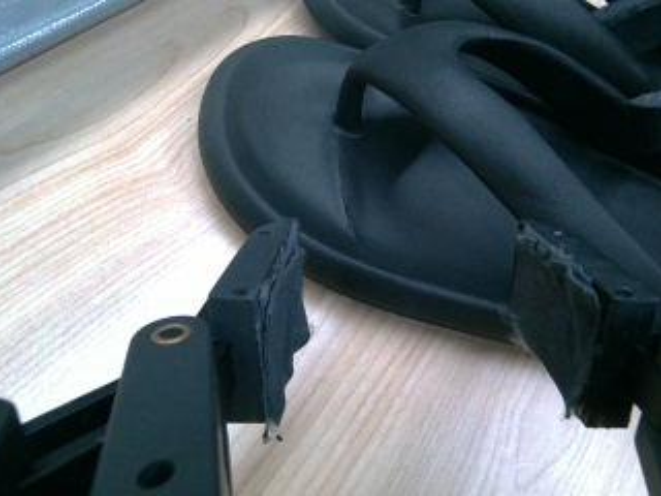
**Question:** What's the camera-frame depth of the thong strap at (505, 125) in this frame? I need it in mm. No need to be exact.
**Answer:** 142 mm

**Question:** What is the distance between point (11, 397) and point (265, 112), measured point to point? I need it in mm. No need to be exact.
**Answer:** 126 mm

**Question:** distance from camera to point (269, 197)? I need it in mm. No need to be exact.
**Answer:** 166 mm

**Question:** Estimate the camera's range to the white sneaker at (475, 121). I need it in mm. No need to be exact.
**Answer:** not in this picture

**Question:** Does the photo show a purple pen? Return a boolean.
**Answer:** false

